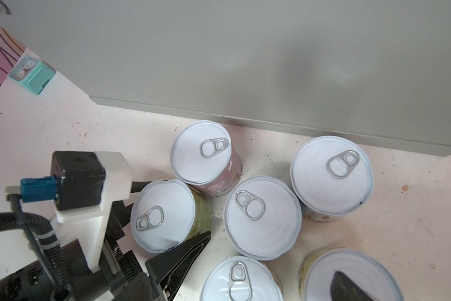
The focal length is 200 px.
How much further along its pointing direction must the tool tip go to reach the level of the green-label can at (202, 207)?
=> 12.8 cm
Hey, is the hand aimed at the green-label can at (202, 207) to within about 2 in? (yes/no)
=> no
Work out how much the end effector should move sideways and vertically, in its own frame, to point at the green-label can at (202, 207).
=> 3.7 cm to the left, 5.6 cm down
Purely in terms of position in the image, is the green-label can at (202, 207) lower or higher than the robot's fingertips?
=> higher
